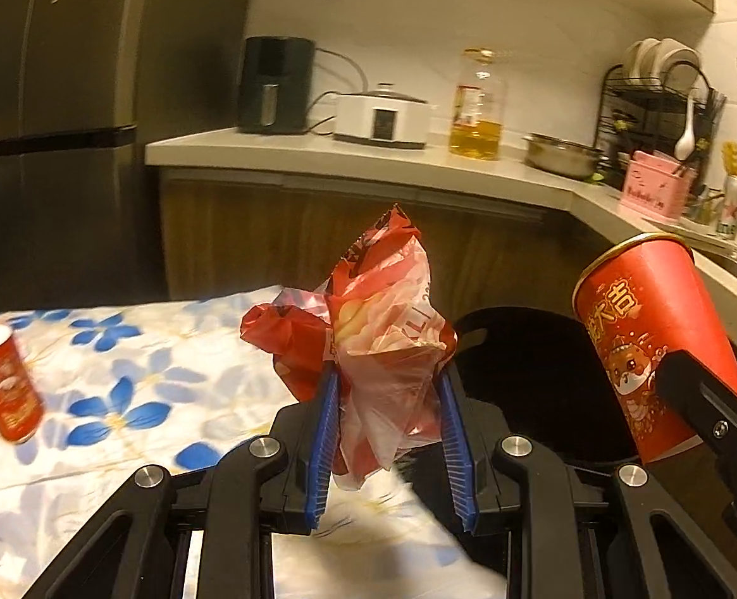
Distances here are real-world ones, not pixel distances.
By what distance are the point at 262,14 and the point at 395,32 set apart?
477 millimetres

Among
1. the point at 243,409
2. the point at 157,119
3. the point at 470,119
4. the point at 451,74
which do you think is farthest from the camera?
the point at 451,74

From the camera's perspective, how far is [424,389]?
11.1 centimetres

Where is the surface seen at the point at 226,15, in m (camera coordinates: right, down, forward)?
(-0.457, -0.869, 0.920)

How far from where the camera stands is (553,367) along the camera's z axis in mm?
412

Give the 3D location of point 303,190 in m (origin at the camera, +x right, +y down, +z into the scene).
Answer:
(-0.141, -0.232, 0.806)

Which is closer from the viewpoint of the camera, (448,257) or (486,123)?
(448,257)

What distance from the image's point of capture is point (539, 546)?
0.166ft

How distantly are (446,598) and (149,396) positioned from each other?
11.58 inches

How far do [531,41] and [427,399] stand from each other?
1421 millimetres

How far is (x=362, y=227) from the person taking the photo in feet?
2.75

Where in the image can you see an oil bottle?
(477, 109)

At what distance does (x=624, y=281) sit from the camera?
0.13 metres

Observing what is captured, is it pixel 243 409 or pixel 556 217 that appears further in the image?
pixel 556 217

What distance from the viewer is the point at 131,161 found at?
28.14 inches

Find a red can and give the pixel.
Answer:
(6, 391)

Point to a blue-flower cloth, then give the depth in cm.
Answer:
(139, 435), 26.7 cm

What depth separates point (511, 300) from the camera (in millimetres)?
898

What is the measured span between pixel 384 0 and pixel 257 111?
1.964ft

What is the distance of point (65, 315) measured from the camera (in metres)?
0.40
